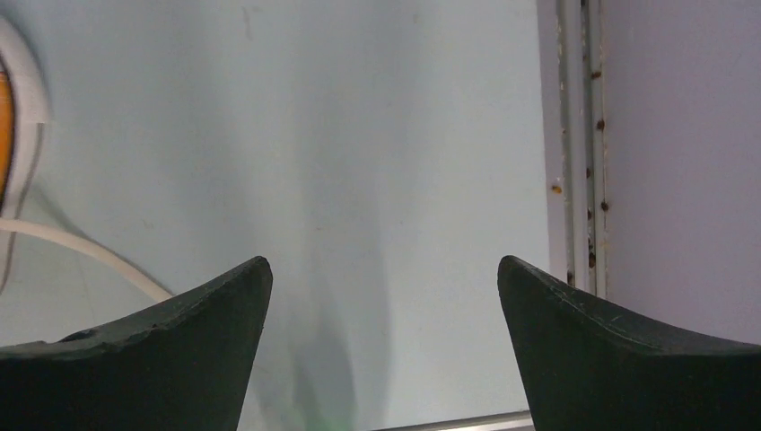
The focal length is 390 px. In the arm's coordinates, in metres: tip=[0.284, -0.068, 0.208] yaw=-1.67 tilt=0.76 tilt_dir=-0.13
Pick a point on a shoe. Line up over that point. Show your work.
Shoe: at (24, 112)
Going straight down, the gripper lands at: (377, 207)
Offset right in the picture ~ -0.282 m
Offset up in the picture ~ 0.081 m
Picture right, in the arm's axes = (cos(yaw), sin(yaw)) = (cos(-1.67), sin(-1.67)) = (-0.099, -0.995)
Picture up, in the arm's axes = (-sin(yaw), cos(yaw)) = (0.995, -0.099)
Move = offset right * picture right + offset up * picture up = -0.282 * (-0.099, -0.995) + 0.081 * (0.995, -0.099) = (0.109, 0.273) m
Goal = tip + move = (0.284, -0.068) + (0.109, 0.273) = (0.393, 0.205) m
Length of the move = sqrt(0.109**2 + 0.273**2) = 0.294 m
Lined up before moving (within 0.02 m)? 0.294 >= 0.02, so no
